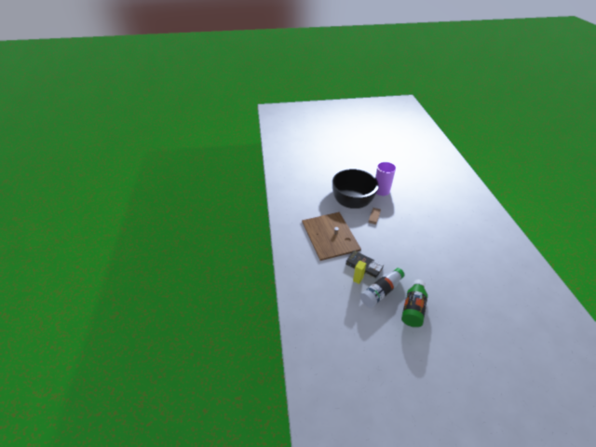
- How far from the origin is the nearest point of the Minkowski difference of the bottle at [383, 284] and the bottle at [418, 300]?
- 2.8 cm.
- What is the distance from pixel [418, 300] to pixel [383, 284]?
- 9.2 cm.
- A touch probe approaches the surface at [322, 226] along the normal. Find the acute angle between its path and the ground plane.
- 90°.
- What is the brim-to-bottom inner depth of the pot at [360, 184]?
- 5.8 cm.
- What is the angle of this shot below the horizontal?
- 44°.
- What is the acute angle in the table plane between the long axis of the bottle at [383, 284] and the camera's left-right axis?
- 40°.
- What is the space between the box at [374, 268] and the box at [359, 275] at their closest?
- 1.3 cm.
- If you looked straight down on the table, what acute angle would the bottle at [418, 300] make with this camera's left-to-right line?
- 68°.
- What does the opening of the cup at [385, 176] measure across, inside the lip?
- 6.1 cm.
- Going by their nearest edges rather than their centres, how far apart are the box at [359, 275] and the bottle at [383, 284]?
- 3.2 cm.
